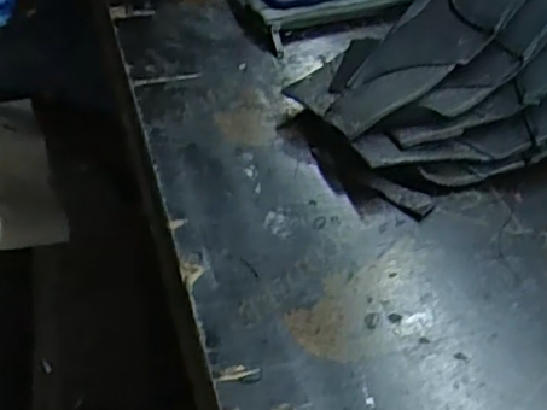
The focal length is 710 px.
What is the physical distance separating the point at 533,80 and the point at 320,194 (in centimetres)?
15.5

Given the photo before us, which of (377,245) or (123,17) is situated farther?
(123,17)

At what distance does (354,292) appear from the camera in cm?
40.7

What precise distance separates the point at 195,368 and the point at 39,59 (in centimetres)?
50.2

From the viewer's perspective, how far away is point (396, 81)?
47.0 centimetres

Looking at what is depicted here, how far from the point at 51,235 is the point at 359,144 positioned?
0.370 m

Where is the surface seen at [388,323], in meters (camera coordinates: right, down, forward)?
(0.063, 0.066, 0.394)

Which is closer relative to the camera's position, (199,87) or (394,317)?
(394,317)

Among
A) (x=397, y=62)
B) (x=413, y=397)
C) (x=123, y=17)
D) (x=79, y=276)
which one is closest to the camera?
(x=413, y=397)

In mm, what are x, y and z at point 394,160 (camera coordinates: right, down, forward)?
(76, -28, 449)

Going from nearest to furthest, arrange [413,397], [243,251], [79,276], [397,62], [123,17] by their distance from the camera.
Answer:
[413,397] → [243,251] → [397,62] → [123,17] → [79,276]

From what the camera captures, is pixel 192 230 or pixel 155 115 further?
pixel 155 115

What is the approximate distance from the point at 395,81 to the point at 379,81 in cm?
1.1

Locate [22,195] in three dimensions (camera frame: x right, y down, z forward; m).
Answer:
(-0.256, -0.009, 0.729)

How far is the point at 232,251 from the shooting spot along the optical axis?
41.7 centimetres

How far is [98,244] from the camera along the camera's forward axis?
4.161ft

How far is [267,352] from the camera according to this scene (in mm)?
377

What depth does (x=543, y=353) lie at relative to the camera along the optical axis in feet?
1.279

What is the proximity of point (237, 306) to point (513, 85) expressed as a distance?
0.752ft

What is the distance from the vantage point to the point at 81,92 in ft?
2.650

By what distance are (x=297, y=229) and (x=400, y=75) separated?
0.128 meters

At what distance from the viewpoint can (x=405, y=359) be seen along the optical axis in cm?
38.1

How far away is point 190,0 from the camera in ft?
1.898
